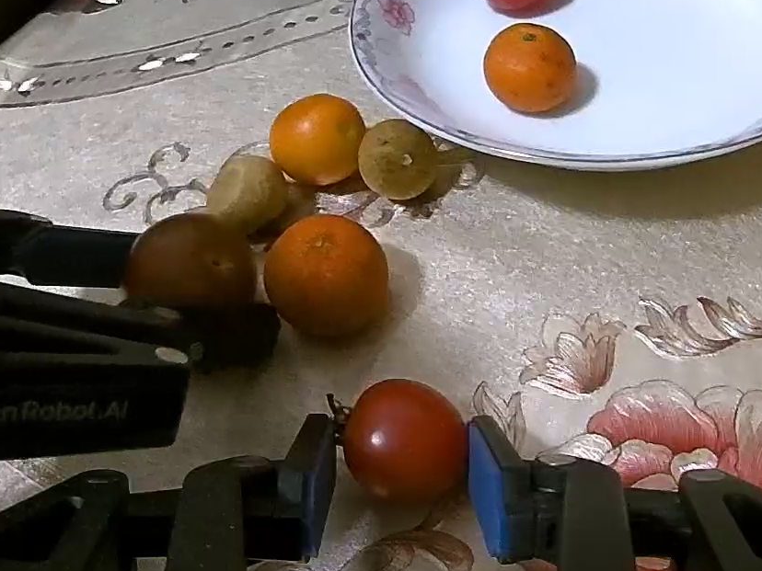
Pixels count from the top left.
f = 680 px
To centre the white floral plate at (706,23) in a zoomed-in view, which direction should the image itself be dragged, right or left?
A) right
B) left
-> B) left
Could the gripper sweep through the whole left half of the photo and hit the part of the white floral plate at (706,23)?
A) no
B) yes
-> A) no
